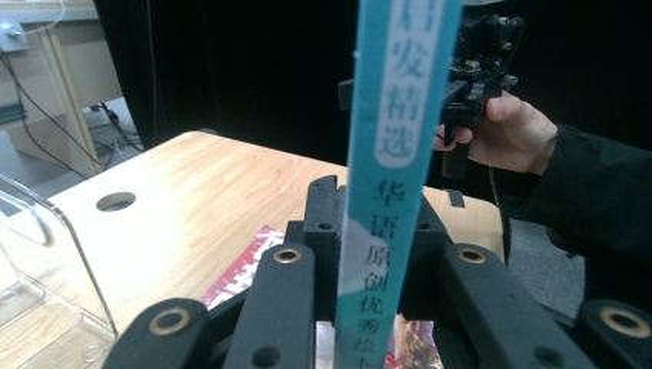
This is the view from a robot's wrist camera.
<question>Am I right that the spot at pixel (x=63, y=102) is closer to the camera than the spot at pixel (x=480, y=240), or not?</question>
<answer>no</answer>
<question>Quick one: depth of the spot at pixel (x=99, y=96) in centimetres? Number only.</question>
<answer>150.0</answer>
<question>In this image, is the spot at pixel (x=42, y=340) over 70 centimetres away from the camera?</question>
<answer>no</answer>
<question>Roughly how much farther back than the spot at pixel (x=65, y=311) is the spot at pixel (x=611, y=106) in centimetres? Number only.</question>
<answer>57.9</answer>
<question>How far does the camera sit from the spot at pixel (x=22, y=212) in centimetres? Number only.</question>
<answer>24.3</answer>
